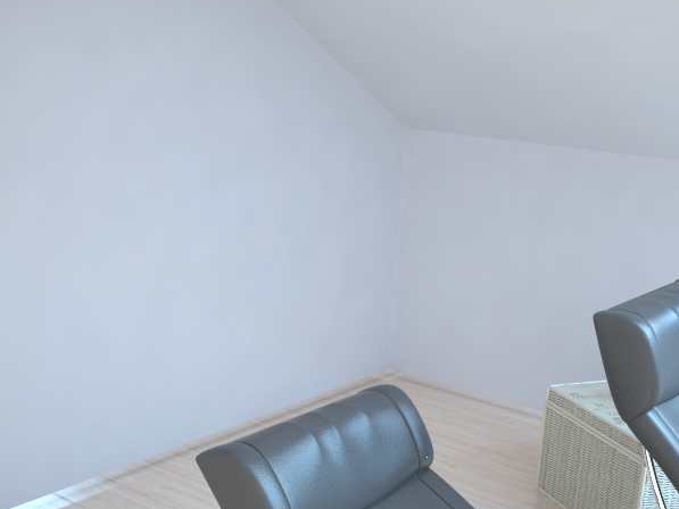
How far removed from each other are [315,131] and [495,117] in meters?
0.93

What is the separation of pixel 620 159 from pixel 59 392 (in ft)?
9.55

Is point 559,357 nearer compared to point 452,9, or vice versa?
point 452,9

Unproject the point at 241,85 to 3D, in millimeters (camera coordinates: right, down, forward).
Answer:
(-449, -779, 4768)

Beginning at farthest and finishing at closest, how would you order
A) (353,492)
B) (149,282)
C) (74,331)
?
(149,282)
(74,331)
(353,492)

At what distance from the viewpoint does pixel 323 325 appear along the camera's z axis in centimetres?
556

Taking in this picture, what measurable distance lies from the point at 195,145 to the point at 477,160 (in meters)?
1.72

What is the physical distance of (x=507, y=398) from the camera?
5655 mm

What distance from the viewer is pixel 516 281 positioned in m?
5.52

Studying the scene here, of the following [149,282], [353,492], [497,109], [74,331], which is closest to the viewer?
[353,492]

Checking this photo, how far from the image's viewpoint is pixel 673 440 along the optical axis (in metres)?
2.83

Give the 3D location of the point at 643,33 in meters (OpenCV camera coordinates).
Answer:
(1.16, -0.84, 3.85)

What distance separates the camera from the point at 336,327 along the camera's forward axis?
5.65m

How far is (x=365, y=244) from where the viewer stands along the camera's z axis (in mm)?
5744

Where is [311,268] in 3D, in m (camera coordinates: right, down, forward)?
(-0.15, 0.08, 5.39)

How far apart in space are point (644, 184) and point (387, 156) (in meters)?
1.48

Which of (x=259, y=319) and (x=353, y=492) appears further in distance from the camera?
(x=259, y=319)

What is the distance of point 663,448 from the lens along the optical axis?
2.82 m

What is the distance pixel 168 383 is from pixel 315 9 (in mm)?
1859

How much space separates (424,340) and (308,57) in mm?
1842

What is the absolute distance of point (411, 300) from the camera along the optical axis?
599cm

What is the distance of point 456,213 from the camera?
5.72 meters

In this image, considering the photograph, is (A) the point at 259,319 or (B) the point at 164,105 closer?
(B) the point at 164,105
